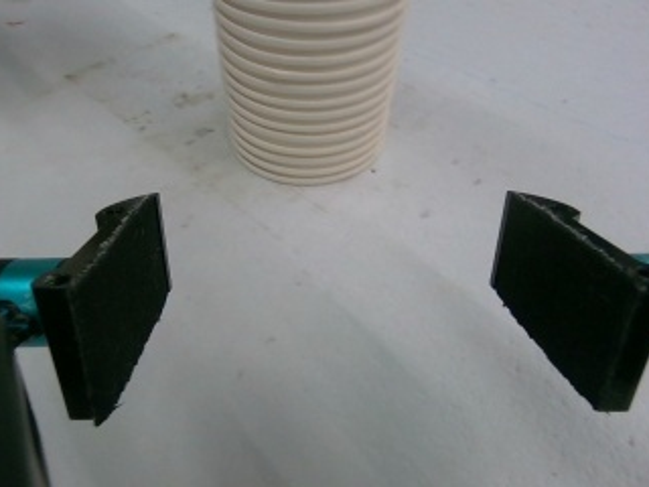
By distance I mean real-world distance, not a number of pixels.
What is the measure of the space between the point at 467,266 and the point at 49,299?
0.444ft

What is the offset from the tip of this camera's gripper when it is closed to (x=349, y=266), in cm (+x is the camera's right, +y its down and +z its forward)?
(0.7, 0.2, 4.5)

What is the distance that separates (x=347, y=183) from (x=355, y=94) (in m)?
0.040

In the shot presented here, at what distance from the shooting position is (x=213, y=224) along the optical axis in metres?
0.168

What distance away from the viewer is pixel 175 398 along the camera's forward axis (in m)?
0.123

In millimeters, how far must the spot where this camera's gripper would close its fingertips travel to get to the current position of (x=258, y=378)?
42

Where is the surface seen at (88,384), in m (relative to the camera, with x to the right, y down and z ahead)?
(-0.038, 0.022, 0.067)

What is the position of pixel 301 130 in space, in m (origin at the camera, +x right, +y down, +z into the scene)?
(-0.009, -0.043, 0.167)

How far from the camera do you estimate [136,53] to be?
256 millimetres

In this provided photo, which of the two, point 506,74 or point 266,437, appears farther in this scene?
point 506,74

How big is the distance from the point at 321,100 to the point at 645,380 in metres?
0.135

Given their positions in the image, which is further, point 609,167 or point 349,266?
point 609,167

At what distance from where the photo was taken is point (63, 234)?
0.533 feet

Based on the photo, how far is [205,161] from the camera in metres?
0.193

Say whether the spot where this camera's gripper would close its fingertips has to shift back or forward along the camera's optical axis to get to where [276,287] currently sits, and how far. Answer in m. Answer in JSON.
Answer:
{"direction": "forward", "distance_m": 0.038}

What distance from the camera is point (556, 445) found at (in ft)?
0.395

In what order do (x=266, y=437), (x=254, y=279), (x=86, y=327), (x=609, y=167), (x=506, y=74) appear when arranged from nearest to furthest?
(x=86, y=327) < (x=266, y=437) < (x=254, y=279) < (x=609, y=167) < (x=506, y=74)

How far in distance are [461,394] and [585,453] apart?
3.3 centimetres

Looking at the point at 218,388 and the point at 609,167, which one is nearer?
the point at 218,388

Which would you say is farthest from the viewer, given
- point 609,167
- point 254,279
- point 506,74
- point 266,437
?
point 506,74

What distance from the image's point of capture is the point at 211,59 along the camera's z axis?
0.252 meters

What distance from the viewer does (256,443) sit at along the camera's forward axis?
117 millimetres

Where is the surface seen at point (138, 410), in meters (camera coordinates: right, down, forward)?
(-0.052, 0.047, 0.121)

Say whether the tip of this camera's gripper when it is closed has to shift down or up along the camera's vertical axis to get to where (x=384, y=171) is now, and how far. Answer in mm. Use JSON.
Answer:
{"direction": "up", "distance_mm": 38}

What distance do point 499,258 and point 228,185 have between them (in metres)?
0.115

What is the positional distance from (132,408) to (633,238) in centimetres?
18.8

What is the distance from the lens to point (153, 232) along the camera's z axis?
97 mm
